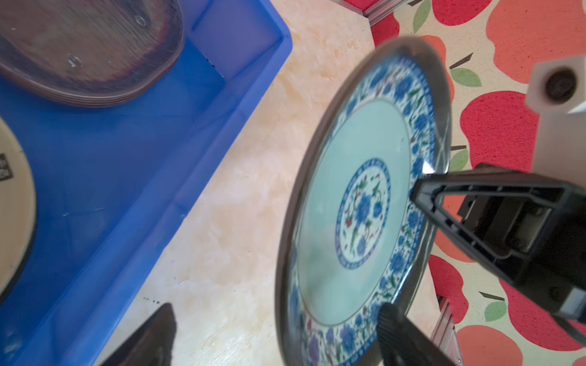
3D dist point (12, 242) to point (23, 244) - 0.2 in
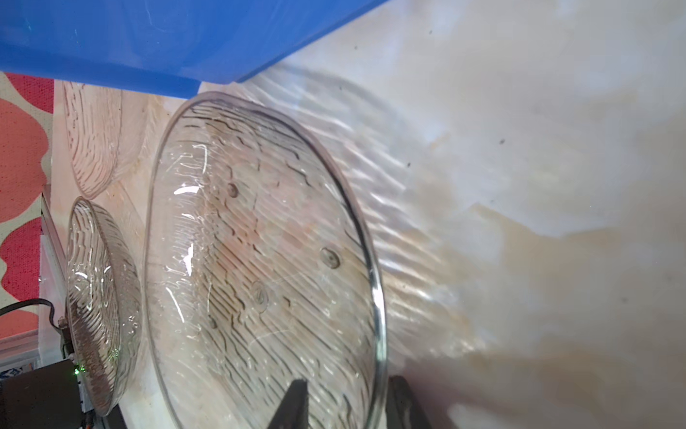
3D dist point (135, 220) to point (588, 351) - 10.2 in
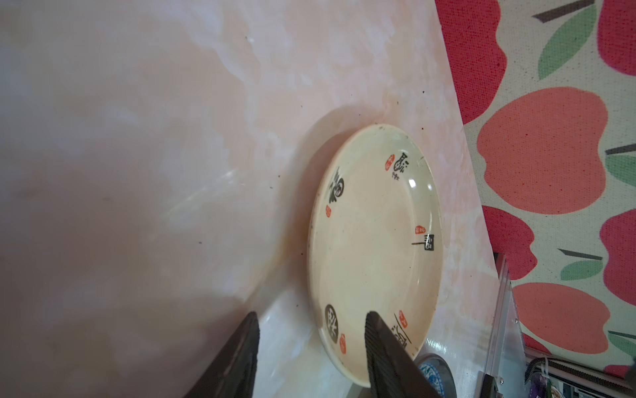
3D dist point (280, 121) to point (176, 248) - 2.8 in
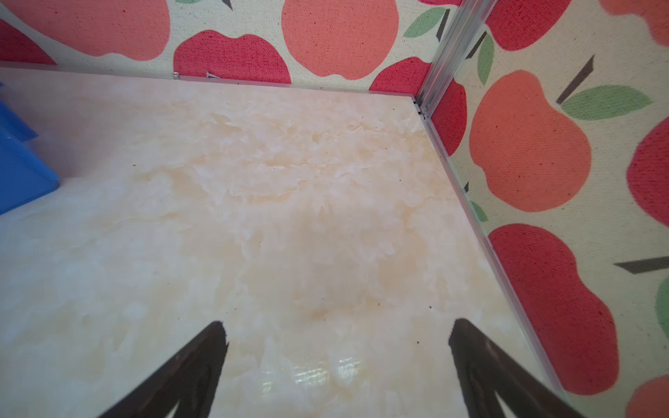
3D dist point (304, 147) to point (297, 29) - 7.3 in
